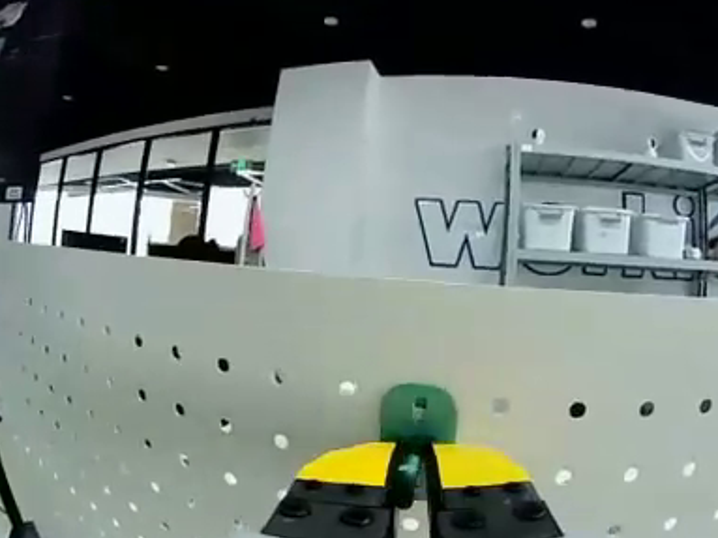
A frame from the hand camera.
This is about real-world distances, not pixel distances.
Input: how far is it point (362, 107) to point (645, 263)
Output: Estimated: 6.7 feet.
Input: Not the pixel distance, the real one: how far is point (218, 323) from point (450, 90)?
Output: About 9.2 feet.
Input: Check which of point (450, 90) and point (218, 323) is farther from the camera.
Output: The farther one is point (450, 90).
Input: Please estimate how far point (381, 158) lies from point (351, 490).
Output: Looks like 8.9 feet.
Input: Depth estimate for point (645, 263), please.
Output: Roughly 5.6 feet from the viewpoint.
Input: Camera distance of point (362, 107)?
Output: Estimated at 8.4 feet.
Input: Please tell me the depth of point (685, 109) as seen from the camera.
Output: 6.7 feet from the camera.
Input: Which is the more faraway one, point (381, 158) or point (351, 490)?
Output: I think point (381, 158).
